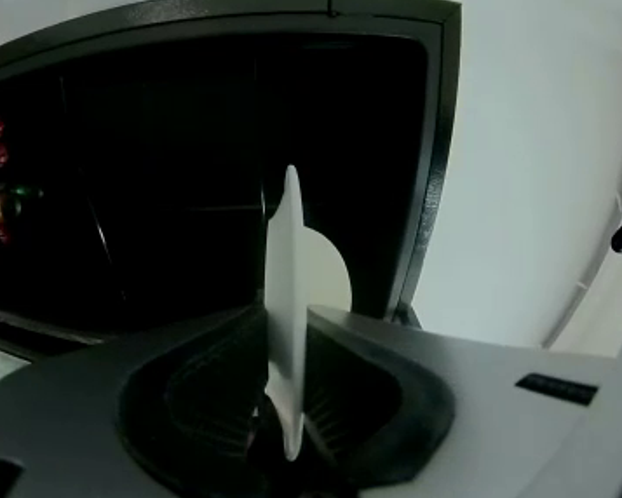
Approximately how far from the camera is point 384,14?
0.438ft

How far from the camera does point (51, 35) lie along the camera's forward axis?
0.333 feet

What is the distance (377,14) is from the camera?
0.133m

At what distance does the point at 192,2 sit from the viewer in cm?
11.6

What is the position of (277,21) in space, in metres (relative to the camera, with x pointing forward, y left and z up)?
(0.133, 0.020, 0.151)

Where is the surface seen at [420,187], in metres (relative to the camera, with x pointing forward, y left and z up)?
(0.212, -0.093, 0.048)

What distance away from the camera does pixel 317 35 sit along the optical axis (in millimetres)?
142

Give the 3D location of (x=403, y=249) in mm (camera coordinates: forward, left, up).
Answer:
(251, -88, -3)

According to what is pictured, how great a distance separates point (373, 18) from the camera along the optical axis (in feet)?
0.443

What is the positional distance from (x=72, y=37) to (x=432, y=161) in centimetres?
30.8

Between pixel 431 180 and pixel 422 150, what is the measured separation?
2.8 cm

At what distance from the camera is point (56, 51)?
109 millimetres

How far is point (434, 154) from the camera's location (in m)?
0.195

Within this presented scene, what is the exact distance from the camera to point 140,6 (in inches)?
4.30
